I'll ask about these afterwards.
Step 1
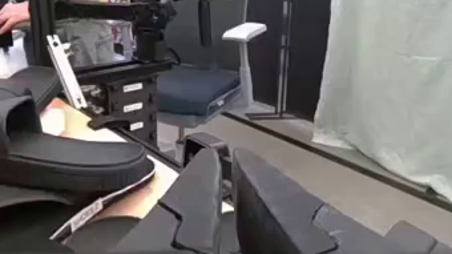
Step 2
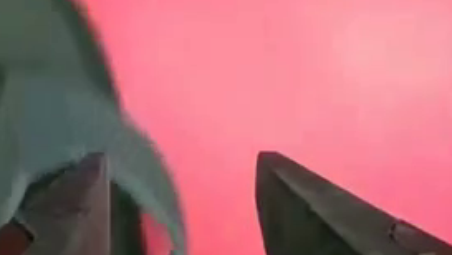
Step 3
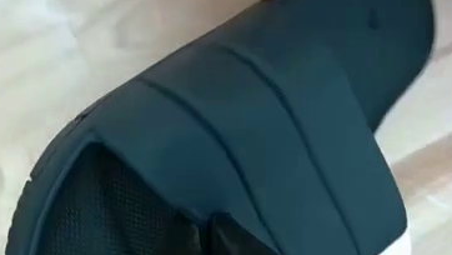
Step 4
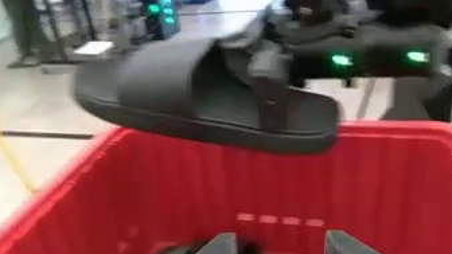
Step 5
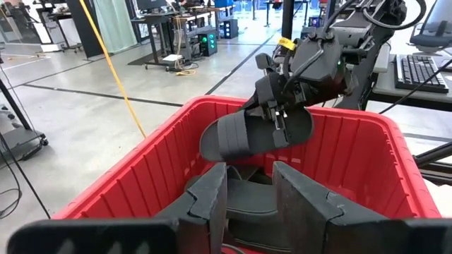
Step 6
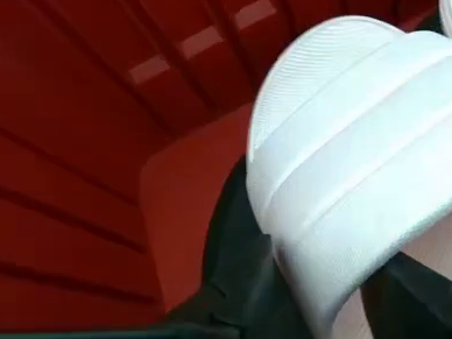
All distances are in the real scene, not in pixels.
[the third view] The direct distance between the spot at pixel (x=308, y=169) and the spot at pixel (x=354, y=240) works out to 3 centimeters.
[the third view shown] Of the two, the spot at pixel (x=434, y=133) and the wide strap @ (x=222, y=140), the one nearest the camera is the wide strap @ (x=222, y=140).
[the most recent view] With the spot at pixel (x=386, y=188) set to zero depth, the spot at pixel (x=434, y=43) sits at 2 centimeters.
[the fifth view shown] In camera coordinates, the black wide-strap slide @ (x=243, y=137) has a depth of 44 centimeters.
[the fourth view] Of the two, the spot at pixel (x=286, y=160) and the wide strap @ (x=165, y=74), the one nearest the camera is the wide strap @ (x=165, y=74).
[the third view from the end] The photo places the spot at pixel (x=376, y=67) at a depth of 36 centimeters.
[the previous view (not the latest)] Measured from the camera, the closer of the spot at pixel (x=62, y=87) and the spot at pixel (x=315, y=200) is the spot at pixel (x=315, y=200).
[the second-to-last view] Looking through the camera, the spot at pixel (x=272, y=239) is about 43 centimeters away.
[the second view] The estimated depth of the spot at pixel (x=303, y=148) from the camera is 25 centimeters.
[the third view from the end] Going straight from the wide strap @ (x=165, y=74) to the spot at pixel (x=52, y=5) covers 426 centimeters.
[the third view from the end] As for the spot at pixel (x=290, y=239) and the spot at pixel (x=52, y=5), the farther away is the spot at pixel (x=52, y=5).
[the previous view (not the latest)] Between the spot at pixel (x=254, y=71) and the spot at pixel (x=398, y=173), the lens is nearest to the spot at pixel (x=398, y=173).
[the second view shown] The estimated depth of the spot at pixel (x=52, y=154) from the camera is 16 centimeters.
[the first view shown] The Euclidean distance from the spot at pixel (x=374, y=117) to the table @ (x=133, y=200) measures 212 centimeters.
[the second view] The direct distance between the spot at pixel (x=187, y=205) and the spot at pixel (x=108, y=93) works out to 6 centimeters.
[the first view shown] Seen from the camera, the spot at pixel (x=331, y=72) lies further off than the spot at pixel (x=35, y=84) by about 194 centimeters.
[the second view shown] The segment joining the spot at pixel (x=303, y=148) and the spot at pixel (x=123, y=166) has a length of 10 centimeters.
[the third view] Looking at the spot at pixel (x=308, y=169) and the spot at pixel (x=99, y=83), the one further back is the spot at pixel (x=99, y=83).
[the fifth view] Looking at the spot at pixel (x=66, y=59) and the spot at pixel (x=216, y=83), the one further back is the spot at pixel (x=66, y=59).
